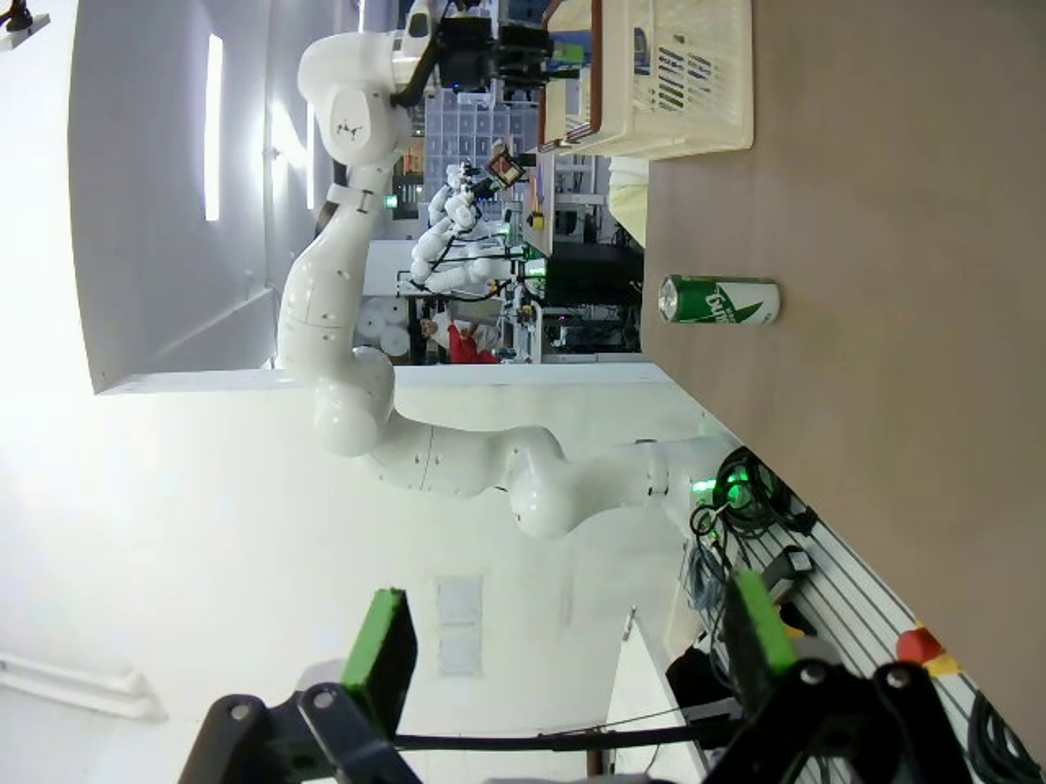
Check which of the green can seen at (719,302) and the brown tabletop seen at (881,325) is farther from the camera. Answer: That would be the green can.
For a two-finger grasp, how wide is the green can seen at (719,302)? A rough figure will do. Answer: I'd say 5 cm.
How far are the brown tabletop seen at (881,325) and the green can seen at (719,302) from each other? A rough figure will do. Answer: Best guess: 18 cm.
